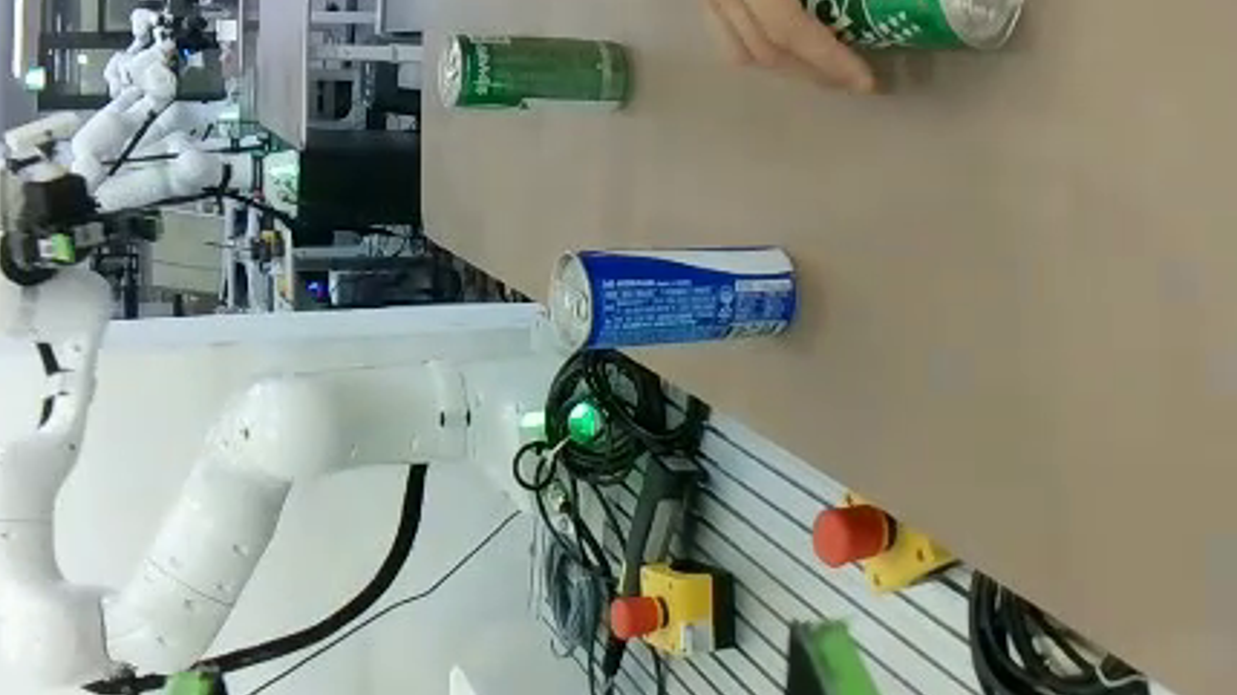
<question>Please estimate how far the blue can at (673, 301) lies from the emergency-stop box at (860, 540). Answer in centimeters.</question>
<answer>20.1 centimetres</answer>
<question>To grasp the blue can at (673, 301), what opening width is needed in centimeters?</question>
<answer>5.1 centimetres</answer>
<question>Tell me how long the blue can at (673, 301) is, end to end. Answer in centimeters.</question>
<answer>13.9 centimetres</answer>
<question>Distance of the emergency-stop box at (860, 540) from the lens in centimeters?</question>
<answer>60.2 centimetres</answer>
